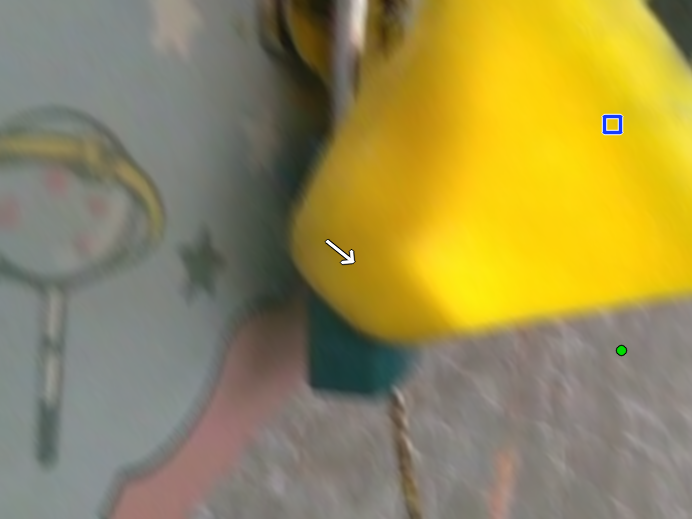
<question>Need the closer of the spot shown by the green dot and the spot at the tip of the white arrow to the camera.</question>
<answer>The spot at the tip of the white arrow.</answer>
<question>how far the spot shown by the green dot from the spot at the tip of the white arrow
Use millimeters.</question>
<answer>226 mm.</answer>
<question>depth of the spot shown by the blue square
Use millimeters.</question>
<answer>59 mm.</answer>
